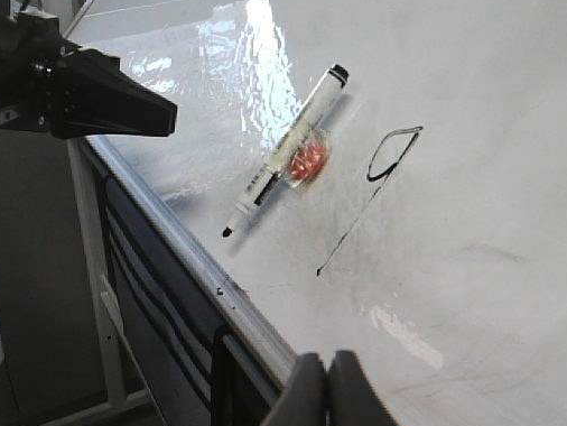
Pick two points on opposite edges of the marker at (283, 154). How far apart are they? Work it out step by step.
True size: about 14.3 cm
Endpoints: (227, 237), (342, 69)
Size in the image = sqrt((342 - 227)^2 + (237 - 69)^2) = 204 px
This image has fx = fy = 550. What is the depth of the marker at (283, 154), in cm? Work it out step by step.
Depth = focal length * true size / size in the image = 550 * 14.3 / 204 = 38.6 cm
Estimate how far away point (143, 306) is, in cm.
62.3
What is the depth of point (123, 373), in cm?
129.5
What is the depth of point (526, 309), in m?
0.246
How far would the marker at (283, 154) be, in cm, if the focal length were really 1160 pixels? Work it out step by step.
Depth = focal length * true size / size in the image = 1160 * 14.3 / 204 = 81.3 cm
